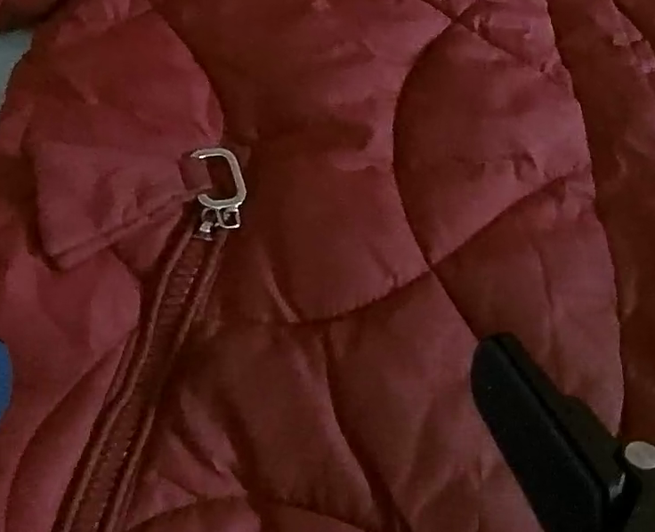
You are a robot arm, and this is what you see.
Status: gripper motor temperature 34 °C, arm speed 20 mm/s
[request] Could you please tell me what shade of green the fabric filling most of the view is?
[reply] It isn't green; it's dark red.
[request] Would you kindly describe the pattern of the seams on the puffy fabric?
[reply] Curved, wavy stitched lines
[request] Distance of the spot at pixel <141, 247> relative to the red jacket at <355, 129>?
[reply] 83 millimeters
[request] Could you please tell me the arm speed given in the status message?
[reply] 20 mm/s
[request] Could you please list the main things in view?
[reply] Quilted jacket, zip with metal pull, black gripper finger
